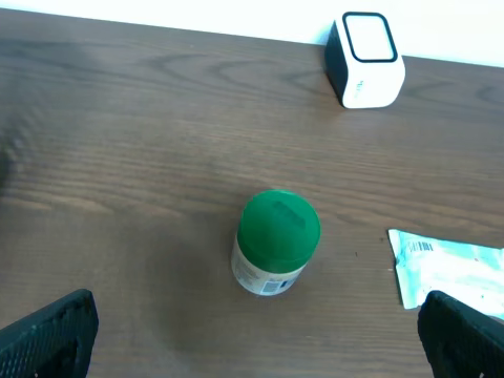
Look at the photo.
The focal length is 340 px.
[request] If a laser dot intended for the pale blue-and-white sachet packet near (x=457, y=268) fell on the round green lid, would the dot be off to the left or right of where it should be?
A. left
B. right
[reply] A. left
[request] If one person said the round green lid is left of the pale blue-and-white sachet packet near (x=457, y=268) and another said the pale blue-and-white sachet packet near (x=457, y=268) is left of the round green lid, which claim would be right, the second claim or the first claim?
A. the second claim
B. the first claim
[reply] B. the first claim
